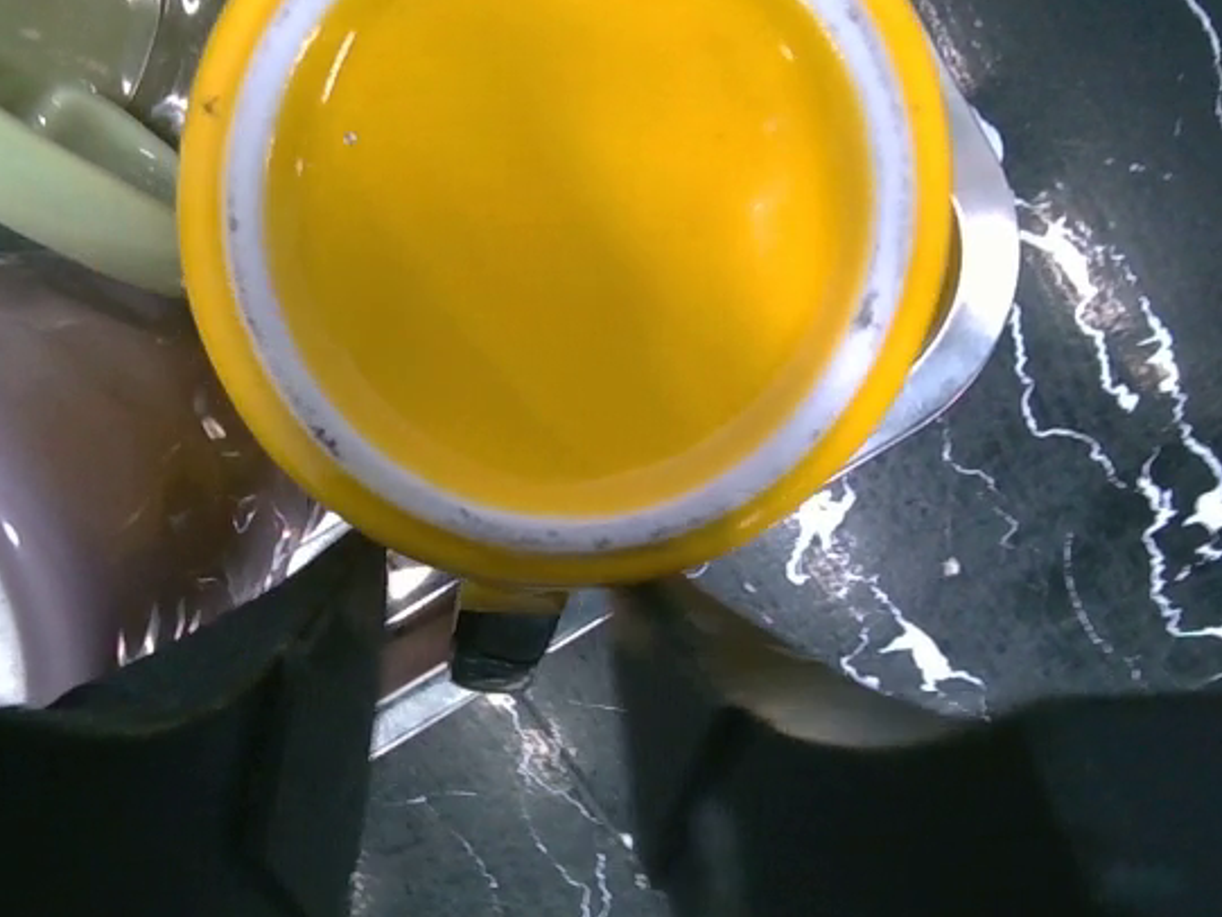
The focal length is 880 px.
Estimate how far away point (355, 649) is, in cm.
10.5
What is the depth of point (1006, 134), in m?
0.165
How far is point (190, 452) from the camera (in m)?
0.131
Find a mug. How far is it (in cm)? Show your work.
Position in the image: (563, 170)
Edges: (184, 243), (947, 243)
Apparent size = 947 − 184 = 763 px
Real size ≈ 7.5 cm
Depth = focal length × real size / apparent size = 880 × 7.5 / 763 = 8.7 cm
